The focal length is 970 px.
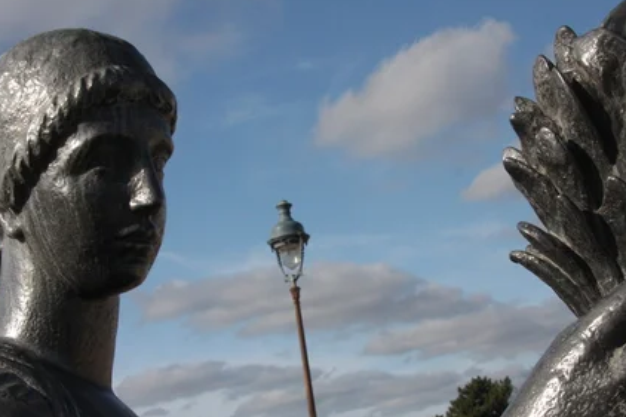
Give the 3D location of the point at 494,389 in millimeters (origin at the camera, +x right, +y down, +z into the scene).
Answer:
(8568, 8534, 45440)

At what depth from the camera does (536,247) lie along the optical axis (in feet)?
8.64

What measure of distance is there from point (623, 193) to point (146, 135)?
48.8 inches

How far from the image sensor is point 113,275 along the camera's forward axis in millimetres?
2497

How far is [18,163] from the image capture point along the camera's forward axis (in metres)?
2.52

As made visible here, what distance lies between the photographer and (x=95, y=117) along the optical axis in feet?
8.15

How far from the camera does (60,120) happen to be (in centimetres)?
245

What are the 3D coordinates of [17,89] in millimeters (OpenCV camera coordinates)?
(-772, -310, 2554)

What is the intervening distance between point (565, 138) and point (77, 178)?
1265mm

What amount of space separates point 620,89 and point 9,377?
5.42 ft

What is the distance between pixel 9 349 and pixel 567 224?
143 centimetres

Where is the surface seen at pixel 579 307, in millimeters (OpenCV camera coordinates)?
(707, 264, 2552)

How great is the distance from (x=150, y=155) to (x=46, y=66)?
1.15 feet

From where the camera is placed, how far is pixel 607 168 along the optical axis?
98.8 inches

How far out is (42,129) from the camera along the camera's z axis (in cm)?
246

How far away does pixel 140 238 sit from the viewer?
249cm

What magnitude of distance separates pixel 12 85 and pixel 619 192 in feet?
5.22

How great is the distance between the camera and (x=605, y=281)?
2.48m
